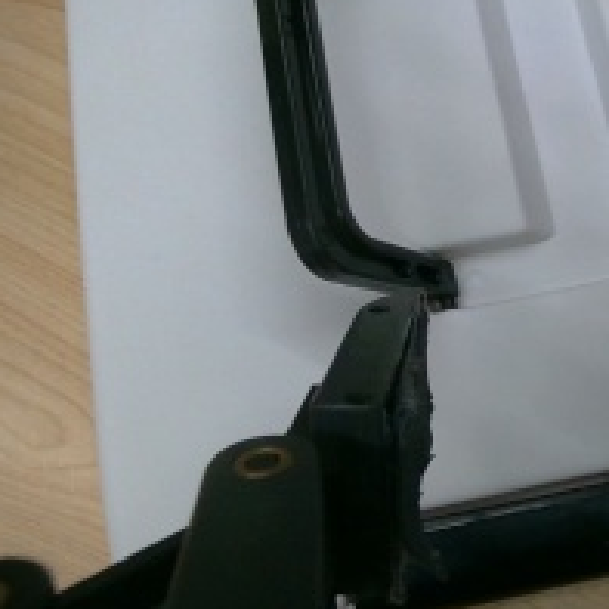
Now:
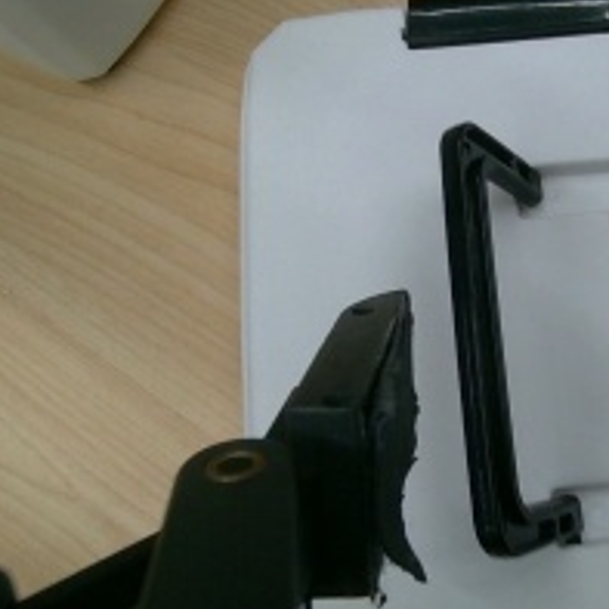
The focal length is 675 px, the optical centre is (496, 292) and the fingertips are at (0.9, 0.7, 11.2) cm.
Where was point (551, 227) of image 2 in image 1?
out of view
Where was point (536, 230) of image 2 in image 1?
out of view
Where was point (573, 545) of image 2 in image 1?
[448, 308]
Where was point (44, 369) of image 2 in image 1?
out of view
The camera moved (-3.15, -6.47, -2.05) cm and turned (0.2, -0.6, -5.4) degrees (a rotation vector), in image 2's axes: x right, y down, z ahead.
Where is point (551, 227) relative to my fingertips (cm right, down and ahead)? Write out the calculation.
Same point in image 1: out of view, so can't triangulate
Depth by eye ≈ 20.5 cm
Right of the camera = (x − centre x) × depth ÷ focal length = (551 − 496) × 20.5 ÷ 675 = 1.7 cm
Down from the camera = (y − centre y) × depth ÷ focal length = (227 − 292) × 20.5 ÷ 675 = -2.0 cm
Offset = (right, down, depth) − fingertips = (1.7, -2.0, 20.5) − (0.9, 0.7, 11.2) = (0.8, -2.7, 9.3) cm
Would the fingertips close on that exact spot? no
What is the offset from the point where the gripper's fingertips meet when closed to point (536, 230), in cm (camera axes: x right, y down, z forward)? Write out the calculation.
Same point in image 1: out of view, so can't triangulate
Depth by eye ≈ 20.5 cm
Right of the camera = (x − centre x) × depth ÷ focal length = (536 − 496) × 20.5 ÷ 675 = 1.2 cm
Down from the camera = (y − centre y) × depth ÷ focal length = (230 − 292) × 20.5 ÷ 675 = -1.9 cm
Offset = (right, down, depth) − fingertips = (1.2, -1.9, 20.5) − (0.9, 0.7, 11.2) = (0.3, -2.6, 9.3) cm
Would the fingertips close on that exact spot? no
